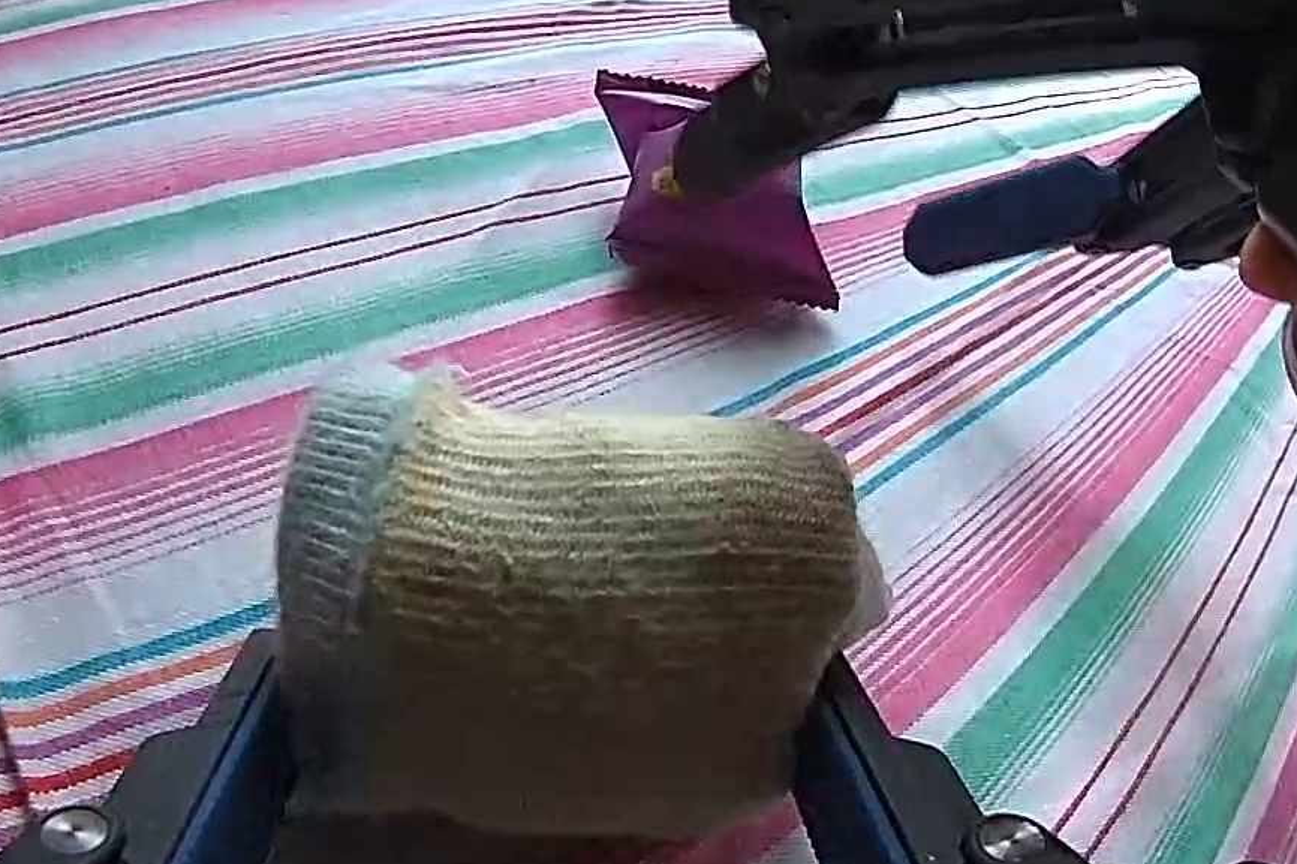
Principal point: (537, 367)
Identify the cream knit sock and give its position relative to the camera as x, y, z in cm, using the axes x right, y down, z forward.

(0.4, 2.1, 9.4)

What are the coordinates, in cm, of the purple wrapper in a camera-centered frame with axes x right, y down, z forward?

(5.1, -4.0, 20.7)

